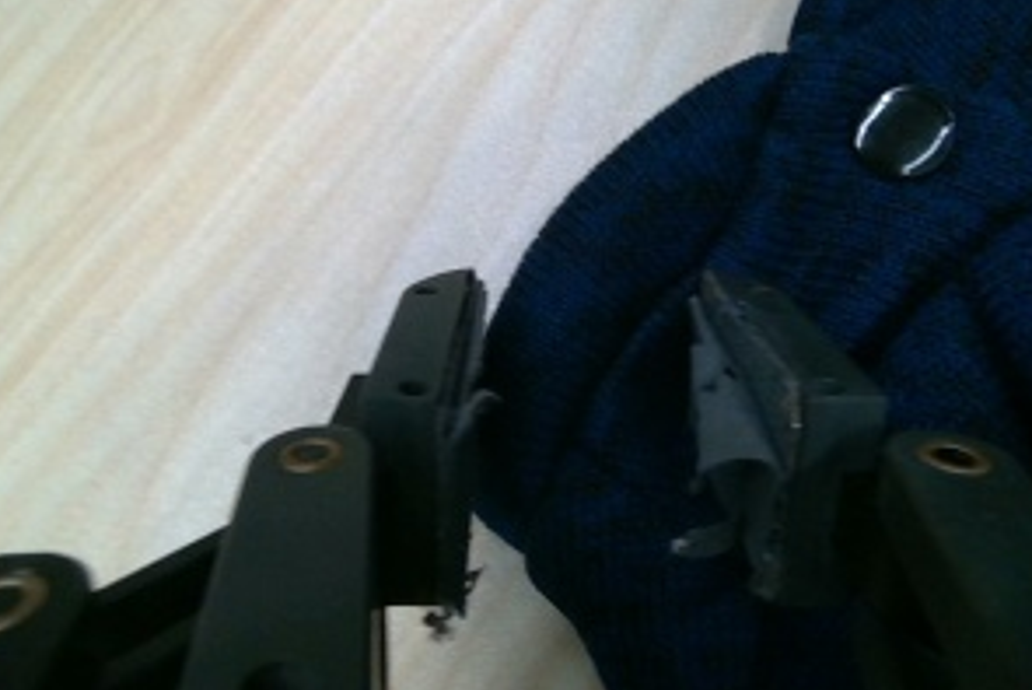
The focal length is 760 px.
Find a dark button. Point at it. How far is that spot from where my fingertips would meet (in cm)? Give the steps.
Where the fingertips would meet: at (589, 348), depth ≈ 11.4 cm
Dark button: at (904, 131), depth ≈ 9.6 cm
Ahead = object depth − fingertip depth = 9.6 − 11.4 = -1.8 cm
Right of the fingertips ≈ 3.8 cm
Down from the fingertips ≈ -2.9 cm
Total distance = √(ahead² + right² + down²) = √((-1.8)² + 3.8² + (-2.9)²) = 5.1 cm
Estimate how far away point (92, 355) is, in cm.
14.0
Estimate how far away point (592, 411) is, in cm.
9.8
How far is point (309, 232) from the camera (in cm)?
13.9
